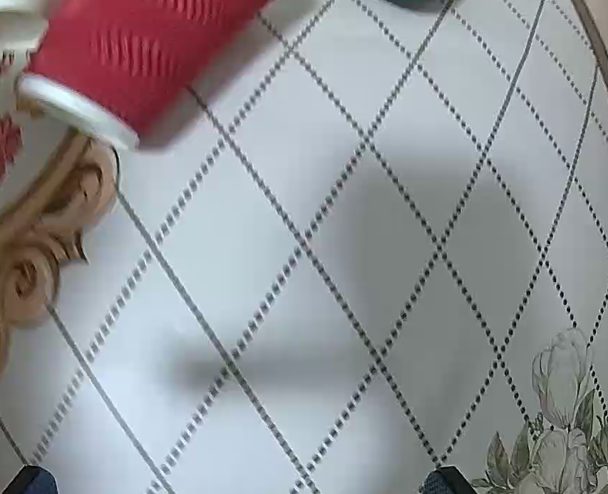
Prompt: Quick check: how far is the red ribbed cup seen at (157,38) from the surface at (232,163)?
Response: about 7.4 cm

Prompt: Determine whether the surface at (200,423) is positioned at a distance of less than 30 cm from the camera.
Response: yes

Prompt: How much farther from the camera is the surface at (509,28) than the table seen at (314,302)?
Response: about 5.4 cm

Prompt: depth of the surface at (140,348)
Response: about 19.0 cm

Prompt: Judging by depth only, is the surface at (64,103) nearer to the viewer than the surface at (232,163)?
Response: yes

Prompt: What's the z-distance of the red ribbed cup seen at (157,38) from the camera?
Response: about 15.7 cm

